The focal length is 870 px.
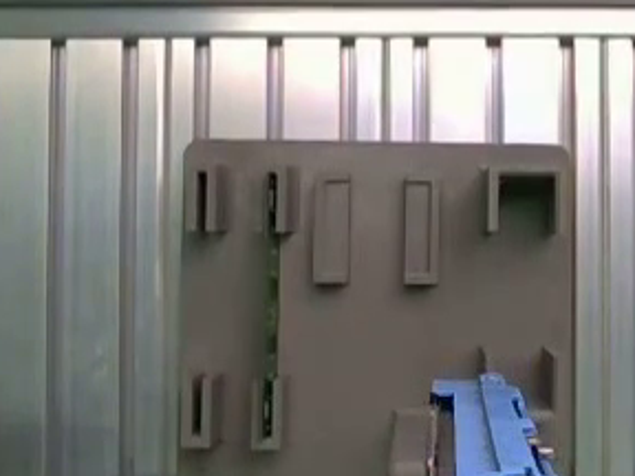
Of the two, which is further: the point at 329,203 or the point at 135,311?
the point at 135,311

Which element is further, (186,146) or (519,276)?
(186,146)

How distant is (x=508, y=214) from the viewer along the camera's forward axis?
45.6 cm

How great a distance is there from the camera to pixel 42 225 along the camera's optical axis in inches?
19.58

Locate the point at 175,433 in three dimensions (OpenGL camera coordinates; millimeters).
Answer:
(-75, -105, -488)

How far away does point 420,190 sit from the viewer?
45.4 centimetres

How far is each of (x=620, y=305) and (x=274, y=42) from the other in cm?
23.7

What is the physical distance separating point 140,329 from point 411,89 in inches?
7.73

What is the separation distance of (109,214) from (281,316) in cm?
11.1

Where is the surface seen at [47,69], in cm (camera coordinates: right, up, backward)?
(-14.6, 9.3, -49.6)

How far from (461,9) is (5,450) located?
34.4 centimetres

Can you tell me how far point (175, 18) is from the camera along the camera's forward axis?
487 millimetres

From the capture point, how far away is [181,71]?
48.7cm

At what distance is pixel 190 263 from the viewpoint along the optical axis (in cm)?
47.8

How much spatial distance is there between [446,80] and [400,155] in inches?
1.96

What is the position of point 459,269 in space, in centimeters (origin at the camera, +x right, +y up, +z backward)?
(7.6, -1.7, -45.7)

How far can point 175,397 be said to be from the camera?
0.49 metres

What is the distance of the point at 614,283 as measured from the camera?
1.504 feet

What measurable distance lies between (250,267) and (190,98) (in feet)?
0.33

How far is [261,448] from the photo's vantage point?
453 millimetres
